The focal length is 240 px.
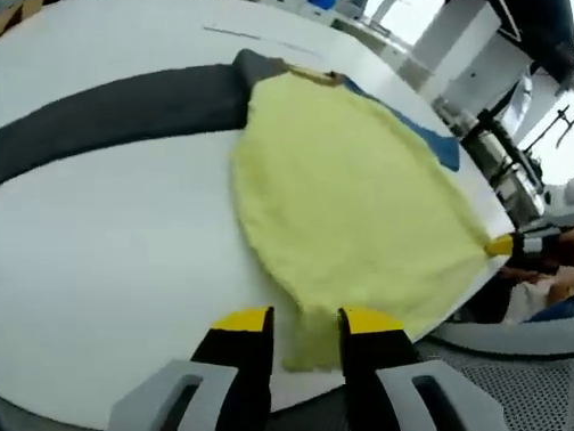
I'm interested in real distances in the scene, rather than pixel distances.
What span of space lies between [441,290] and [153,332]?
9.87 inches

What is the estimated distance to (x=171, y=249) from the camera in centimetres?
13.8

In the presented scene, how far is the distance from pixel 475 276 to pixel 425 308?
0.14 m

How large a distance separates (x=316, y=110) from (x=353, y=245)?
0.19 metres

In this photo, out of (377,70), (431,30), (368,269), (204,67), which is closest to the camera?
(368,269)

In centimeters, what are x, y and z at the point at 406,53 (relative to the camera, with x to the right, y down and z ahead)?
(156.3, -218.1, 241.8)

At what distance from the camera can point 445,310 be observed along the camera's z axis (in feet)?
0.63

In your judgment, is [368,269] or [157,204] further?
[368,269]

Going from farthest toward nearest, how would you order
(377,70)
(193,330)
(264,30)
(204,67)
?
(377,70) > (264,30) > (204,67) > (193,330)

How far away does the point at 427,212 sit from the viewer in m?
0.27

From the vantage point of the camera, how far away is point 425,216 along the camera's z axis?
0.26 meters

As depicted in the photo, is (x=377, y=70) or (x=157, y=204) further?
(x=377, y=70)

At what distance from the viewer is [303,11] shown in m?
1.73

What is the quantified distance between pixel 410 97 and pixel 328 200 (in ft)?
2.08

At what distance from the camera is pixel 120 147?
0.522 feet

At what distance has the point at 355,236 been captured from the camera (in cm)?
19.9

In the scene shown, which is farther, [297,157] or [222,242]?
[297,157]

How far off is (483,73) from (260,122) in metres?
5.26

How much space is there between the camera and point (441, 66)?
284.8 cm

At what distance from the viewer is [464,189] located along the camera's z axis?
1.246ft

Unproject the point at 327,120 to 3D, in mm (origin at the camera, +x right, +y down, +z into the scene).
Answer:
(50, -121, 288)

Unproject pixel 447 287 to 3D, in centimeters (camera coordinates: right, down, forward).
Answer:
(16.8, 8.0, 20.9)

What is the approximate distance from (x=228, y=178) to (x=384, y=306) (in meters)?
0.16
